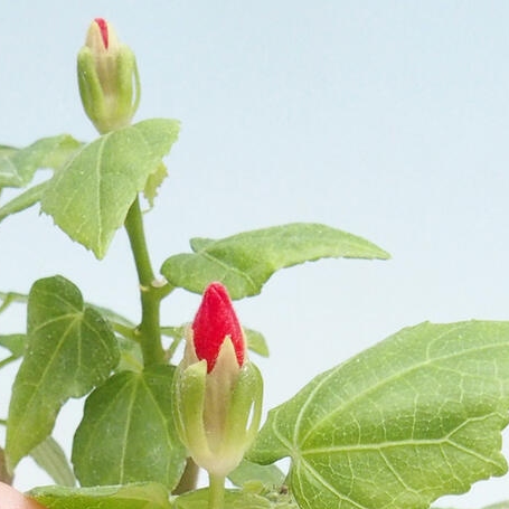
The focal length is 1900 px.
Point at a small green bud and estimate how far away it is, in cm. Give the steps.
Location: (216, 388)
Edge pixels: (214, 283), (218, 473)
Apparent size = √((218 − 214)² + (473 − 283)²) = 190 px
Physical size ≈ 2.1 cm
Distance = focal length × physical size ÷ apparent size = 1900 × 2.1 ÷ 190 = 21.0 cm
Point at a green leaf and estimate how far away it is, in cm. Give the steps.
Location: (262, 255)
Edge pixels: (161, 271), (387, 253)
Apparent size = √((387 − 161)² + (271 − 253)²) = 227 px
Physical size ≈ 3.0 cm
Distance = focal length × physical size ÷ apparent size = 1900 × 3.0 ÷ 227 = 25.1 cm
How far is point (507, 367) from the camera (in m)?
0.21
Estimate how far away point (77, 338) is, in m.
0.27
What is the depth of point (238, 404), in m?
0.21
